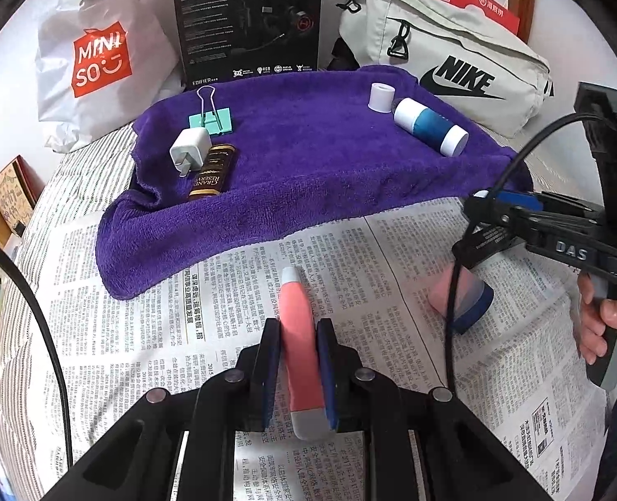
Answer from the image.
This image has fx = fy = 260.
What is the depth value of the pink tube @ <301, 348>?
~106 millimeters.
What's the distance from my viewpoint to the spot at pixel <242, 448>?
~86 millimeters.
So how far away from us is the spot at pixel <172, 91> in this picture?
~291 millimeters.
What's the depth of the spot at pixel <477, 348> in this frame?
~117 millimeters.
